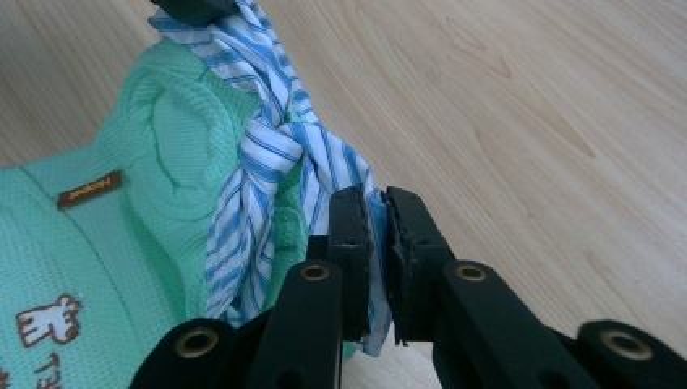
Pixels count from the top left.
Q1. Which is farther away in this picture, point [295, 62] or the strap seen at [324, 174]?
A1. Point [295, 62].

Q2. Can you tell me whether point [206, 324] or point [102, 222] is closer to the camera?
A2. Point [206, 324].

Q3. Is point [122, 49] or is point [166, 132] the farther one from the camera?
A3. Point [122, 49].

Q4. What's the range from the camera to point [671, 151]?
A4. 221 millimeters.

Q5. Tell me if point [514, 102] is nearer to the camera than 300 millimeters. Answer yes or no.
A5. Yes.

